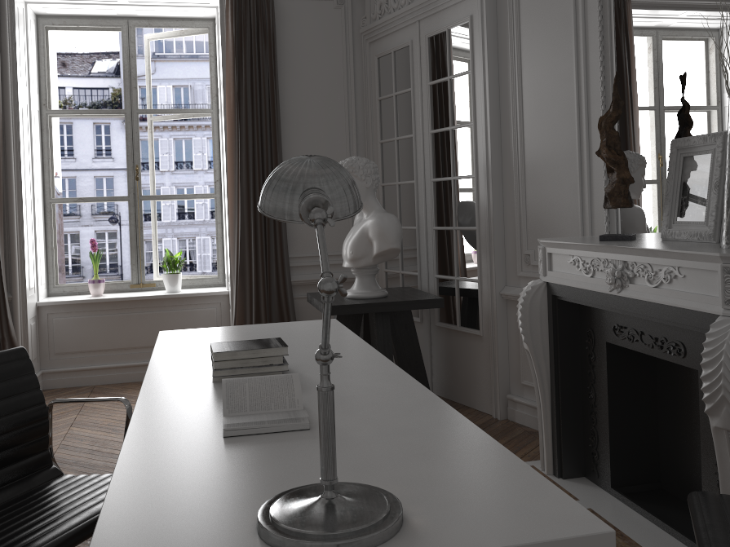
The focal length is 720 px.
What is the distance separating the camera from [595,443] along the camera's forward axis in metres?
3.41

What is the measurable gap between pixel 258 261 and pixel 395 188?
3.92ft

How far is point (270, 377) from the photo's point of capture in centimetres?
214

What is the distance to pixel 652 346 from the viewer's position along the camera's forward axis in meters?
2.93

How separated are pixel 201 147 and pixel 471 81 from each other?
17.1 ft

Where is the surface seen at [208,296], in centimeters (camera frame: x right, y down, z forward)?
(-129, 19, 596)

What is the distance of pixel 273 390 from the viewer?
82.3 inches

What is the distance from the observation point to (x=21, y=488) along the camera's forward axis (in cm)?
222

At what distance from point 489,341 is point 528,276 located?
525 mm

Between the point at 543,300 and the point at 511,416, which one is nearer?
the point at 543,300

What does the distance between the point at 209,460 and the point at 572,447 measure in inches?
89.9

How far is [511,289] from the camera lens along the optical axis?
4387mm

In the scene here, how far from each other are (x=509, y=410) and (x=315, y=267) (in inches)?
79.5

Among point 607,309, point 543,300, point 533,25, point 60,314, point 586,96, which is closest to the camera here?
point 607,309

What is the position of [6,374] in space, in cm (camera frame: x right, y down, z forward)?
(-111, 31, 224)

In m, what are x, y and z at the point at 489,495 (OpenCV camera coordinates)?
(0.25, 0.44, 1.47)

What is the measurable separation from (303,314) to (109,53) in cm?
486

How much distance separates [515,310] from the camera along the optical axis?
441cm

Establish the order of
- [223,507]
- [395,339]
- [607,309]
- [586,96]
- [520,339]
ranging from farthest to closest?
[395,339], [520,339], [586,96], [607,309], [223,507]

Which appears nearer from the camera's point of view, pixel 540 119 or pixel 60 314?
pixel 540 119

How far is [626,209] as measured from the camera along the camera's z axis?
3.47 m

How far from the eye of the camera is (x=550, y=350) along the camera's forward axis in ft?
11.5

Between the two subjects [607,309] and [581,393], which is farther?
[581,393]
